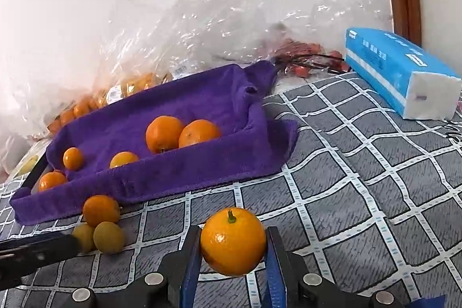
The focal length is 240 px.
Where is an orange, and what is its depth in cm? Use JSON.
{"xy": [231, 236], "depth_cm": 9.8}
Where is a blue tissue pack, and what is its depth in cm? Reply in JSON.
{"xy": [420, 87], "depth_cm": 16.8}
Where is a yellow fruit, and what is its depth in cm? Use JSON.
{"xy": [109, 236], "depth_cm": 16.4}
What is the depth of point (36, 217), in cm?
22.0
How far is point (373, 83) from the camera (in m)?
0.24
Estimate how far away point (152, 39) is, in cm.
40.8
